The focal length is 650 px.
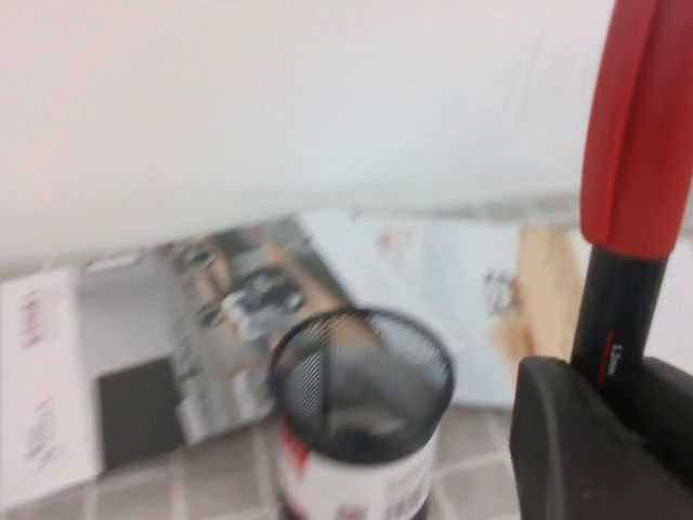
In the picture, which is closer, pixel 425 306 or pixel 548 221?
pixel 425 306

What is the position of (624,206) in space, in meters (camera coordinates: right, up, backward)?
(0.036, 0.008, -0.085)

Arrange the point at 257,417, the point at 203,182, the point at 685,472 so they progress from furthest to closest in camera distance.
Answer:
the point at 203,182 > the point at 257,417 > the point at 685,472

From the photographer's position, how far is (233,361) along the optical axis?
0.446m

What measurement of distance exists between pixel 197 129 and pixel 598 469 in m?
0.485

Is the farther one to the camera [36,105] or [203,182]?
[203,182]

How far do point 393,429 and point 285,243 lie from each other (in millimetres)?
287

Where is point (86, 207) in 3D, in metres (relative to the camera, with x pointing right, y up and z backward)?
(-0.207, 0.051, -0.538)

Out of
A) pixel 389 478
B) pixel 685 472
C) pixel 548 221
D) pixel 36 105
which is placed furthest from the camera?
pixel 548 221

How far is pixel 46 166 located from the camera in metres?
0.509

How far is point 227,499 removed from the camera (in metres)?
0.380

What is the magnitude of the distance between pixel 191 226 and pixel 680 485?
531 mm

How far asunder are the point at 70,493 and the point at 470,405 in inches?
9.77

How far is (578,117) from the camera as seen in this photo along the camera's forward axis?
598mm

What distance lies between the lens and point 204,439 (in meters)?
0.390

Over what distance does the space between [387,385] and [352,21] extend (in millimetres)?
289

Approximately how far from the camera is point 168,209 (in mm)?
557

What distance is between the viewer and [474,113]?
571mm

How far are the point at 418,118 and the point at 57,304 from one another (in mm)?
327

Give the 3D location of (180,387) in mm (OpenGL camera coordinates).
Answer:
(-103, -76, -426)

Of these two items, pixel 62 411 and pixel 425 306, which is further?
pixel 425 306

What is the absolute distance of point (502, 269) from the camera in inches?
21.52

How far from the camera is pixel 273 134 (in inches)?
21.19
